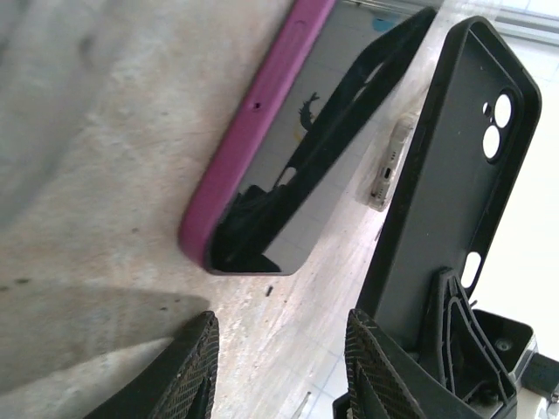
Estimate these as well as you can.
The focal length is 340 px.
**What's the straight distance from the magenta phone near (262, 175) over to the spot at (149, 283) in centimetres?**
Approximately 3.2 centimeters.

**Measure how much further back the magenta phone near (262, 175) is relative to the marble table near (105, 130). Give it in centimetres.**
Approximately 3.1 centimeters.

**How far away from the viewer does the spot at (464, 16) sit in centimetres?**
Approximately 25.8 centimeters.

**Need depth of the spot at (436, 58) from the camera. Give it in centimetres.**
Approximately 23.2 centimeters.

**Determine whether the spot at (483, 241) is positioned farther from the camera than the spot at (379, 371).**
Yes.

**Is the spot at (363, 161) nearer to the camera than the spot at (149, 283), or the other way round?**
The spot at (149, 283).

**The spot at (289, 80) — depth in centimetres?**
Approximately 6.3 centimeters.

